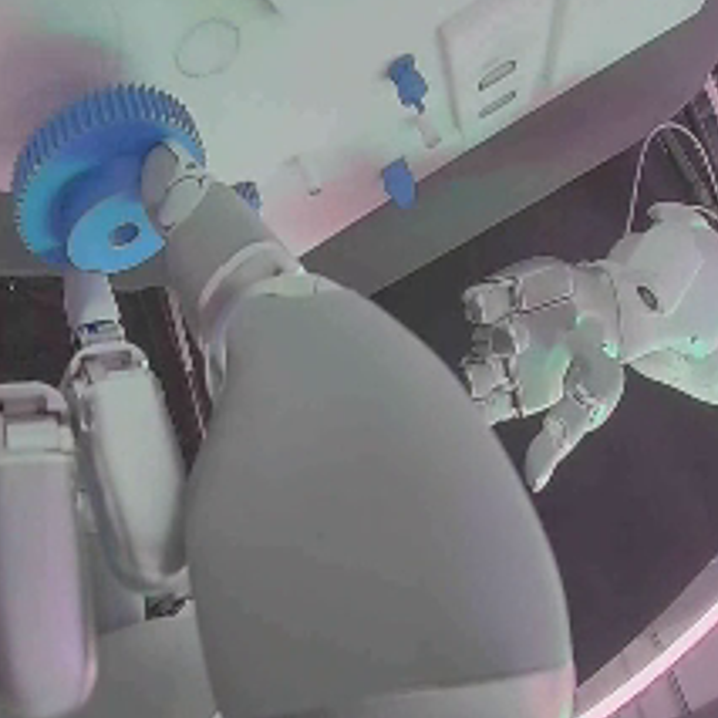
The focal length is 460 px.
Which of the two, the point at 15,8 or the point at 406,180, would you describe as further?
the point at 406,180

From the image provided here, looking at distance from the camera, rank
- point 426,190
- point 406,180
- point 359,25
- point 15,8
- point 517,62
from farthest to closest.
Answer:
point 426,190 → point 406,180 → point 517,62 → point 359,25 → point 15,8

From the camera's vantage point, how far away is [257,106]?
0.571 ft

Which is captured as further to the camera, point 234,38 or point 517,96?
point 517,96

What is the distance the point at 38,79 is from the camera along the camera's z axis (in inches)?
3.90

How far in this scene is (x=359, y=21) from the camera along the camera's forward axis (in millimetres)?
157

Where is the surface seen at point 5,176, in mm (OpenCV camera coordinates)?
(-123, -54, 122)

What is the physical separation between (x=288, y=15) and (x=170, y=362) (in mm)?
740

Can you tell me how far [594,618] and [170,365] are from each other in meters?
1.258

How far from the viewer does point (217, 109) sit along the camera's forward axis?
0.528 feet

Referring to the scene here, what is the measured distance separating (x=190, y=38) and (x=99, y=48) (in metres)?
0.029

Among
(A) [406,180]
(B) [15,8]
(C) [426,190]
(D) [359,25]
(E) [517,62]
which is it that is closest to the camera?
(B) [15,8]

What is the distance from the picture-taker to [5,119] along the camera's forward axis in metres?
0.102

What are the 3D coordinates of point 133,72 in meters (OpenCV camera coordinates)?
(-0.068, -0.075, 0.120)

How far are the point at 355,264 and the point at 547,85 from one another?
278 millimetres

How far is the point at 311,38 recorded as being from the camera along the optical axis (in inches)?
6.03

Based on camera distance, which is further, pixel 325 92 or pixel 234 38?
pixel 325 92

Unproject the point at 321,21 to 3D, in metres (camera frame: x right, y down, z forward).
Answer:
(-0.008, -0.097, 0.147)

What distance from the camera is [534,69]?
250 mm

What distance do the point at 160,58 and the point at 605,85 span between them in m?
0.368

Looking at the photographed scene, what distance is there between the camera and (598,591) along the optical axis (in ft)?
3.909

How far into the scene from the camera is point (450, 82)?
8.90 inches

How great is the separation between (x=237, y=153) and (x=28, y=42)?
0.115 meters
